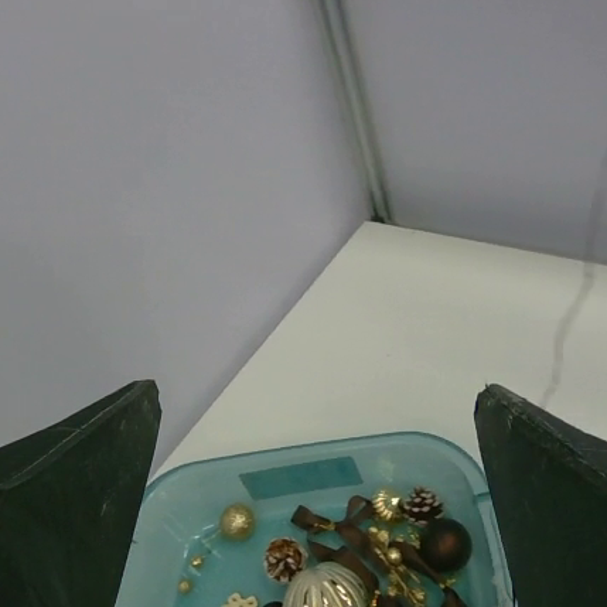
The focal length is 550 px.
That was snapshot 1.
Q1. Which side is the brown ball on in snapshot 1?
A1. Right.

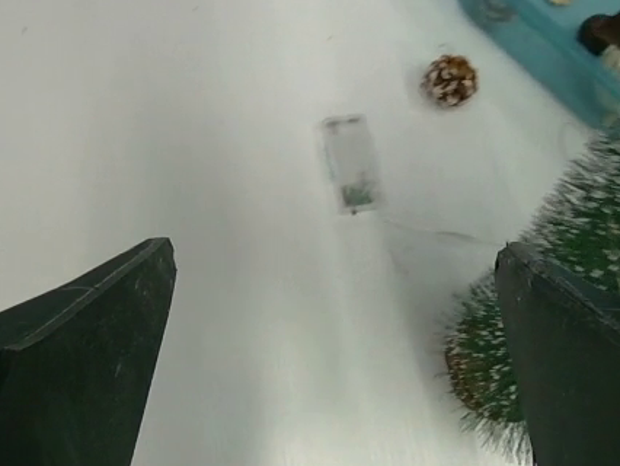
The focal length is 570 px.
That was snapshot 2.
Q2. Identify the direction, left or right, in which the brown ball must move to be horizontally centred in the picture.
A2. Left.

